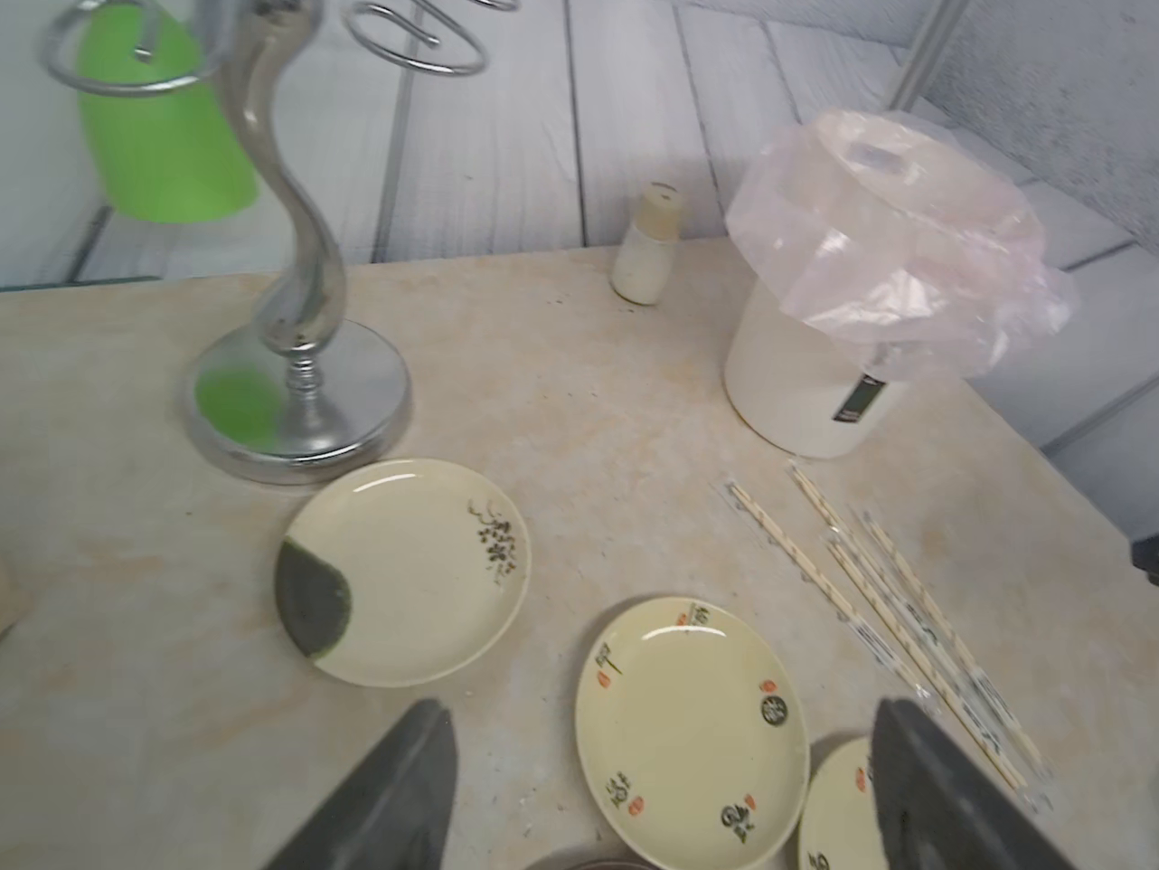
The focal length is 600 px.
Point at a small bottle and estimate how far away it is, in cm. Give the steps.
Location: (654, 236)
Edge pixels: (630, 300), (672, 186)
Apparent size = √((672 − 630)² + (300 − 186)²) = 121 px
Actual size ≈ 11.9 cm
Depth = focal length × actual size / apparent size = 600 × 11.9 / 121 = 59.0 cm
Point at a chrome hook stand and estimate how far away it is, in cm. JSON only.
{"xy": [297, 391], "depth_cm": 43.7}
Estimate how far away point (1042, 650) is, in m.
0.510
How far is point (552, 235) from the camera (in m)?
0.696
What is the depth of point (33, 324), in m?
0.434
